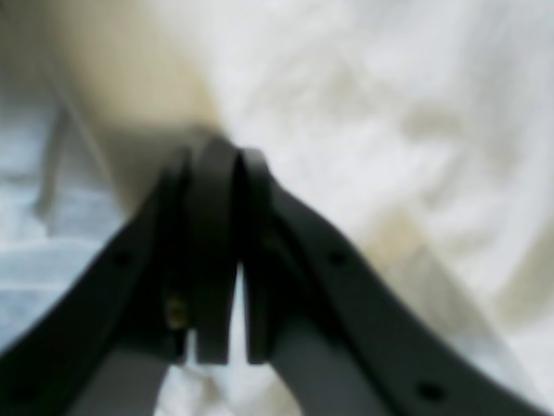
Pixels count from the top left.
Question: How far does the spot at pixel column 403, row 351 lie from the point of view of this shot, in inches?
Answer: 2.6 inches.

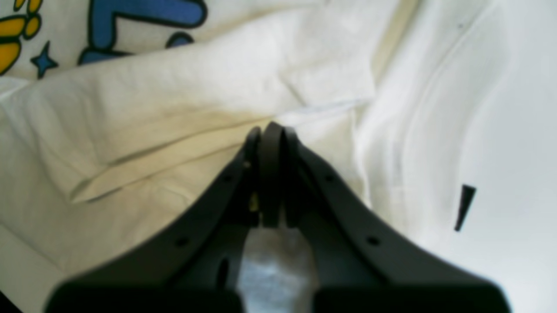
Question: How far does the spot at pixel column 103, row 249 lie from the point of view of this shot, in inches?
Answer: 5.3 inches.

